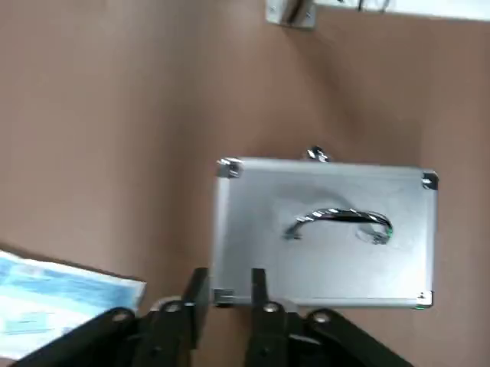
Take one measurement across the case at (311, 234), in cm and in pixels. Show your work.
Actual span ~ 23.6 cm
Opposite edges: (215, 230), (433, 240)
Span in pixels = sqrt((433 - 215)**2 + (240 - 230)**2) = 218 px
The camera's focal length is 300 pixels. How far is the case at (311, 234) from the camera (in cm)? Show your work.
Depth = focal length * actual span / span in pixels = 300 * 23.6 / 218 = 32.5 cm
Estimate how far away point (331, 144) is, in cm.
47.7
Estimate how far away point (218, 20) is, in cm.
46.1
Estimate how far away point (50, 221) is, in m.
0.431
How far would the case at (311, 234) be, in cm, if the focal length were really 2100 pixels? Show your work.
Depth = focal length * actual span / span in pixels = 2100 * 23.6 / 218 = 227.3 cm
